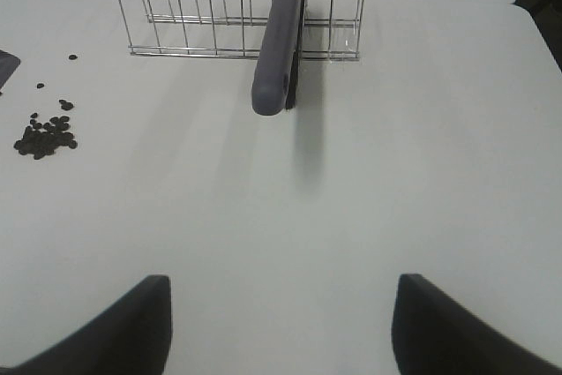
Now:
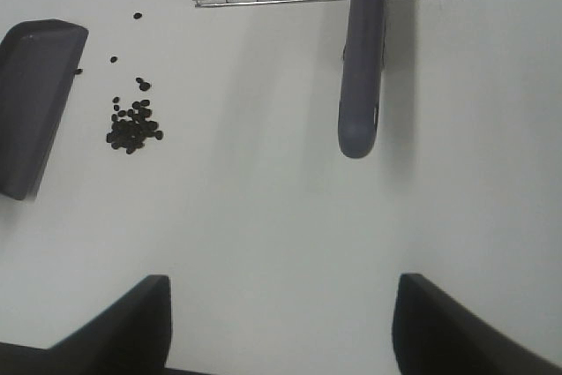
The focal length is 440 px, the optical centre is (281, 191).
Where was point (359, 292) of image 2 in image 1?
[268, 282]
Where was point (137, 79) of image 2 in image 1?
[60, 101]
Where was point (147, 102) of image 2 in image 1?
[67, 119]
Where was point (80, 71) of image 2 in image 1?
[1, 93]
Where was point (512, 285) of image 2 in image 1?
[417, 272]
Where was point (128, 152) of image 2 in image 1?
[36, 157]
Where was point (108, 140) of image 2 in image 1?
[16, 147]
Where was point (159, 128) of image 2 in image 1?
[74, 139]
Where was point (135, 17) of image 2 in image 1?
[70, 58]
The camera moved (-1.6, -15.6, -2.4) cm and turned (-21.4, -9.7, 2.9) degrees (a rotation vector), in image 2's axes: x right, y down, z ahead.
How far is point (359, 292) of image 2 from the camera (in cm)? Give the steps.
In image 1: (268, 282)
Lens distortion: small
Corrected for the turn = (268, 282) rotated by (21.4, 9.7, -2.9) degrees = (344, 114)
Shift in y = 114 - 292 = -178 px
Pixels from centre = 114 - 191 = -77 px
Depth = (focal length * move down - pixels from centre * move ahead) / shift = (440 * (-15.6) - (-77) * (-2.4)) / (-178) = (-6864 - 184.8) / (-178) = -7048.8 / (-178) = 39.6 cm
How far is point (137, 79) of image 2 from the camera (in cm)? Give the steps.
In image 1: (60, 101)
Lens distortion: small
Corrected for the turn = (60, 101) rotated by (21.4, 9.7, -2.9) degrees = (113, -68)
Shift in y = -68 - 79 = -147 px
Pixels from centre = -68 - 191 = -259 px
Depth = (focal length * move down - pixels from centre * move ahead) / shift = (440 * (-15.6) - (-259) * (-2.4)) / (-147) = (-6864 - 621.6) / (-147) = -7485.6 / (-147) = 50.9 cm
